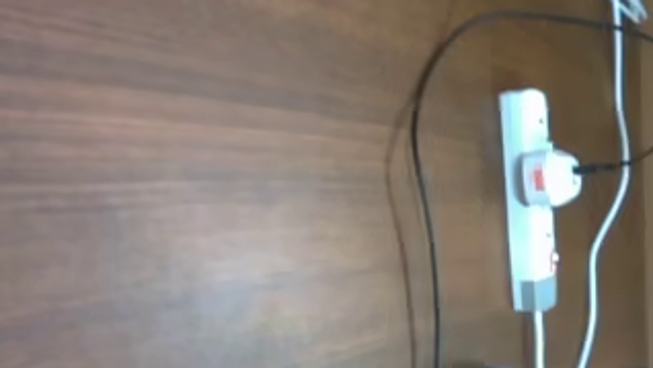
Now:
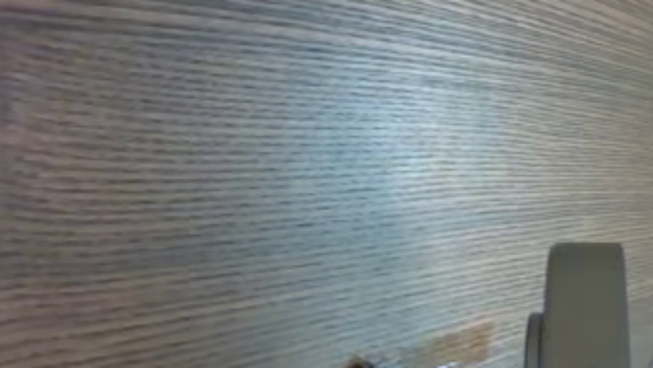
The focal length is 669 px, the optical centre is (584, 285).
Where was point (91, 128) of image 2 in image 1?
out of view
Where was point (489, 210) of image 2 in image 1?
[147, 301]
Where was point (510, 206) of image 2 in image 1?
[169, 295]
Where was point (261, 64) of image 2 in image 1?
out of view
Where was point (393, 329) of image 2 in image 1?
out of view
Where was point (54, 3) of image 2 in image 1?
out of view
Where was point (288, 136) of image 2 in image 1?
out of view
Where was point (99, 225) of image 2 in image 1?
out of view
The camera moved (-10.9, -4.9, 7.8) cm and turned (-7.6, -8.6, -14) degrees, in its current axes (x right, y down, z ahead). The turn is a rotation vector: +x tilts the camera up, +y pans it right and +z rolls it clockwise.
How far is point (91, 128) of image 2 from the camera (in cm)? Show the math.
In image 1: out of view, so can't triangulate
Estimated depth ≈ 13.4 cm
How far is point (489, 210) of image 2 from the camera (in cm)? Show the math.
In image 1: (147, 301)
Lens distortion: small
Without the rotation = (147, 301) rotated by (7.6, 8.6, 14) degrees = (291, 127)
Parallax in x = 291 − 489 = -198 px
Pixels from centre = 291 − 584 = -293 px
Depth = (focal length × move right − pixels from centre × move ahead) ÷ parallax = (669 × (-10.9) − (-293) × 7.8) ÷ (-198) = (-7292.1 − (-2285.4)) ÷ (-198) = -5006.7 ÷ (-198) = 25.3 cm
